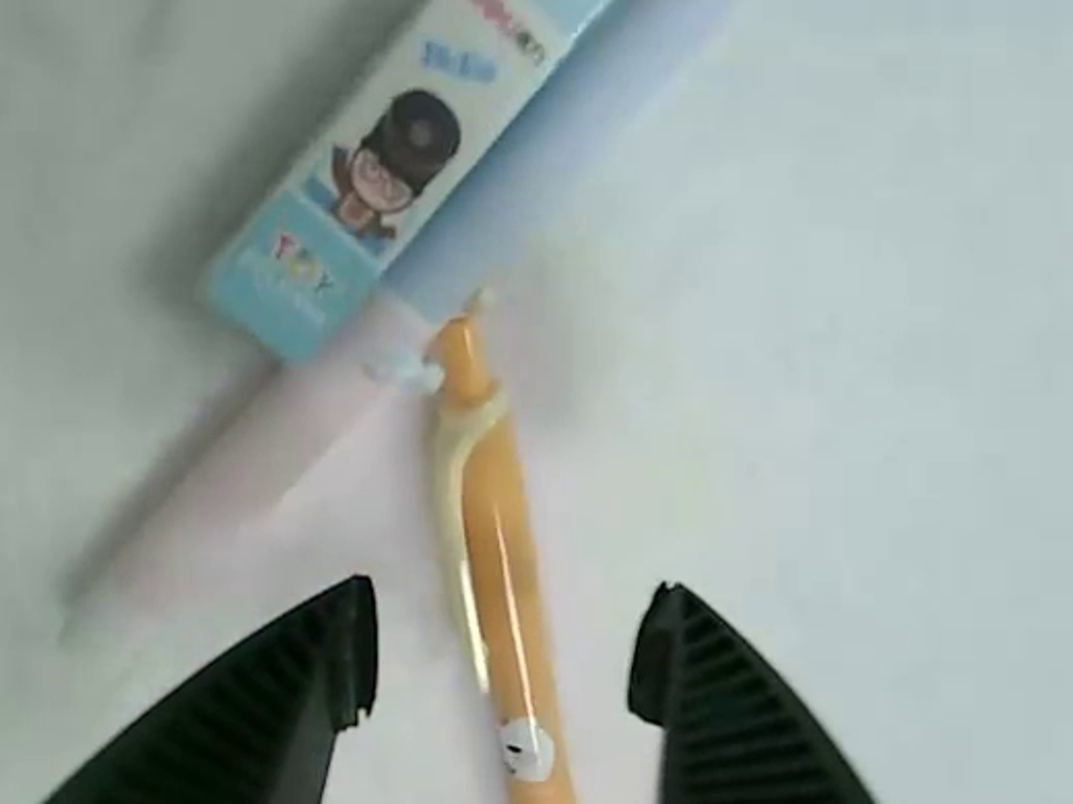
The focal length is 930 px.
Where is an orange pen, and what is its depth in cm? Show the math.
Pixel: (512, 660)
Opposite edges: (472, 657), (550, 644)
Size in pixels = sqrt((550 - 472)^2 + (657 - 644)^2) = 79 px
Physical size: about 1.4 cm
Distance from the camera = focal length * physical size / size in pixels = 930 * 1.4 / 79 = 16.5 cm
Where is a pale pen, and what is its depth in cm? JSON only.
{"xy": [219, 518], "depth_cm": 13.5}
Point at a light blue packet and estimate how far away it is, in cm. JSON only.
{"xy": [446, 145], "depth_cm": 11.2}
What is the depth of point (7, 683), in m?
0.15
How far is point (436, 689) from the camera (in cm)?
16.2
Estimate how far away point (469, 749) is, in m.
0.17
